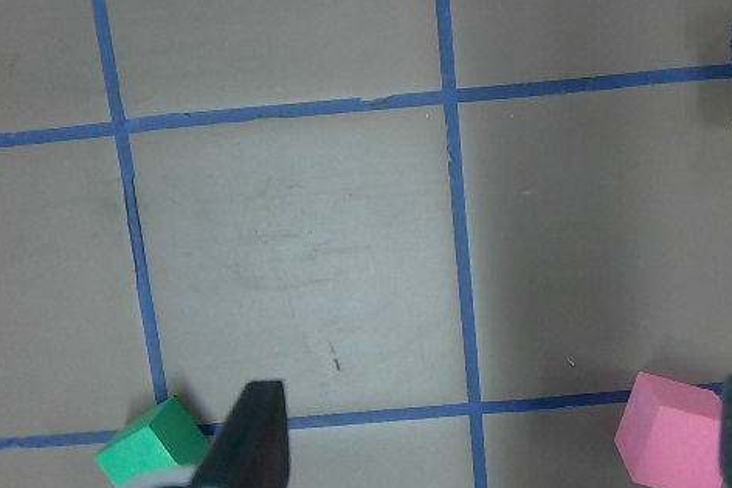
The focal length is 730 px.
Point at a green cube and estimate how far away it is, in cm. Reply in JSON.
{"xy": [165, 439], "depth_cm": 51.8}
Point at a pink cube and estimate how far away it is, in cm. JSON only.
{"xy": [672, 420], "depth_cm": 48.8}
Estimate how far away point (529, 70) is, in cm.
51.0
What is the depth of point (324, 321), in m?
0.545
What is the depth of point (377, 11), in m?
0.503
